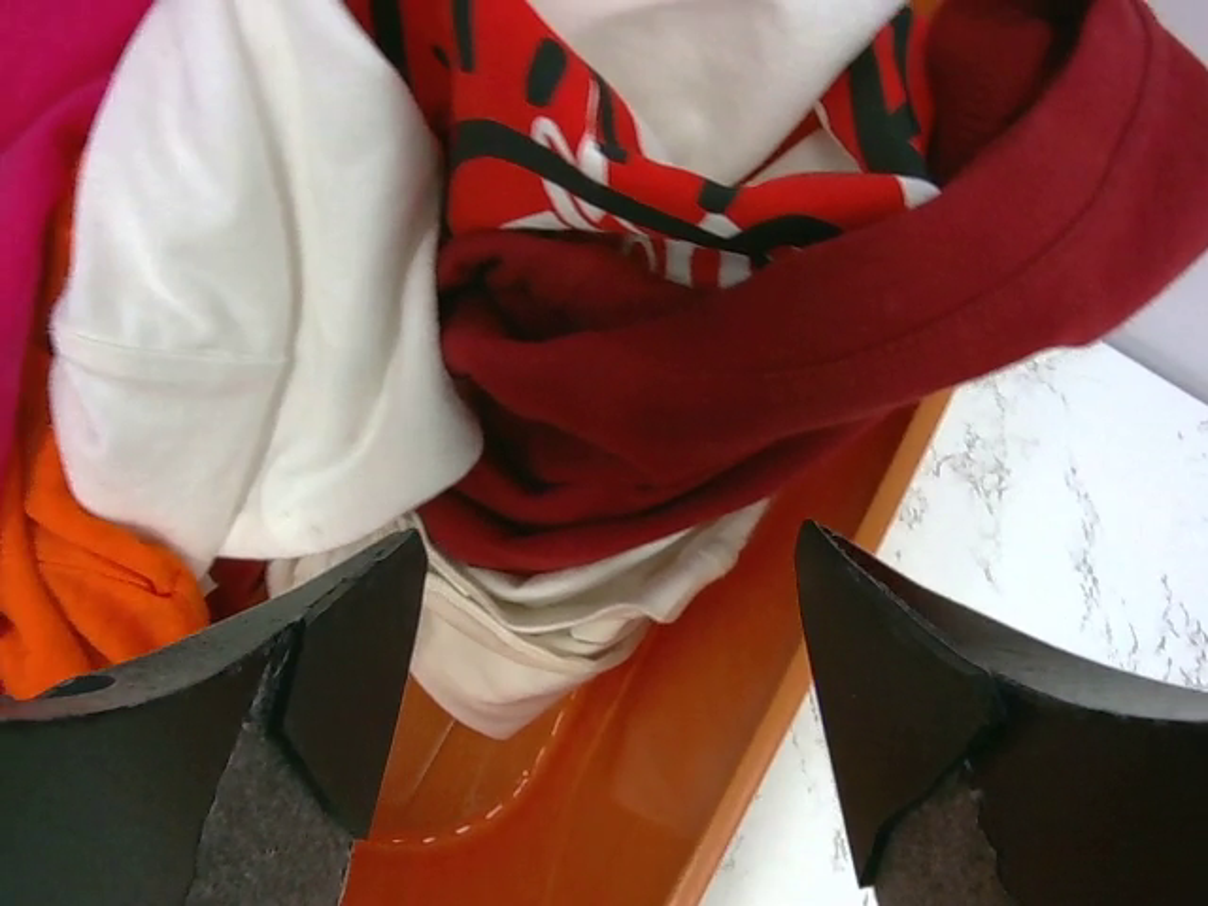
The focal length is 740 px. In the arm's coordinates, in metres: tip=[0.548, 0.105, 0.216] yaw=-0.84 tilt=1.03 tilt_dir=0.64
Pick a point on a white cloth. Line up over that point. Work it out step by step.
White cloth: pixel (253, 401)
Spot straight below the gripper: (579, 553)
Gap right in the picture ≈ -0.078 m
Gap up in the picture ≈ 0.035 m
Picture right, in the arm's axes = (cos(yaw), sin(yaw)) = (cos(-0.84), sin(-0.84)) = (0.667, -0.745)
Picture up, in the arm's axes = (-sin(yaw), cos(yaw)) = (0.745, 0.667)
Move = gap right × picture right + gap up × picture up = -0.078 × (0.667, -0.745) + 0.035 × (0.745, 0.667) = (-0.026, 0.081) m
New position = tip + move = (0.548, 0.105) + (-0.026, 0.081) = (0.522, 0.186) m
Length of the move = √((-0.026)² + 0.081²) = 0.085 m
Lined up before the move (within 0.02 m)? 0.085 ≥ 0.02, so no
